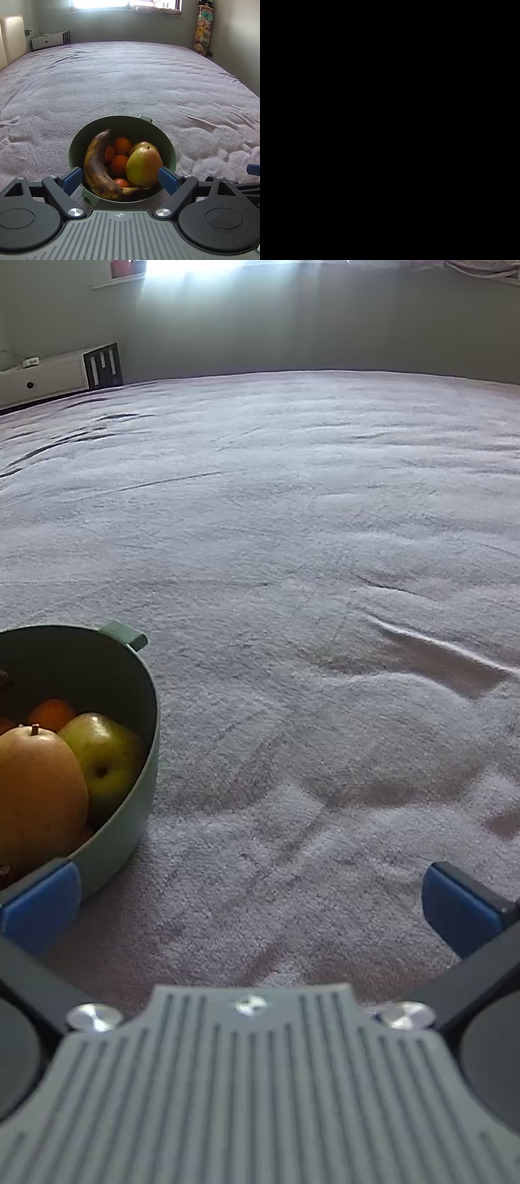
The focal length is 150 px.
Query: Depth-wise, how much farther is pixel column 25, row 144 than pixel column 33, row 181?
Result: It's 7.0 cm deeper.
Query: Depth to the bowl located at column 79, row 144, please.
Result: It's 28.2 cm away.
Query: In the actual world, the bowl located at column 79, row 144 is how far from the banana located at column 96, row 165?
Result: Around 6.4 cm, point to point.
Query: how far away is pixel column 162, row 202 from pixel column 25, row 144
Result: About 37.3 cm.
Query: What is the true 3D distance from pixel column 189, row 50 to pixel column 211, row 40?
Result: Around 107.4 cm.
Query: In this picture, how far from the camera is the banana located at column 96, row 165?
Result: Its depth is about 24.8 cm.
Query: At what distance from the camera does pixel column 189, row 50 appear?
Result: Roughly 142.0 cm.
Query: Is pixel column 80, row 70 nearer the camera than pixel column 211, row 40, or is it the reverse?
Result: Pixel column 80, row 70 sits closer.
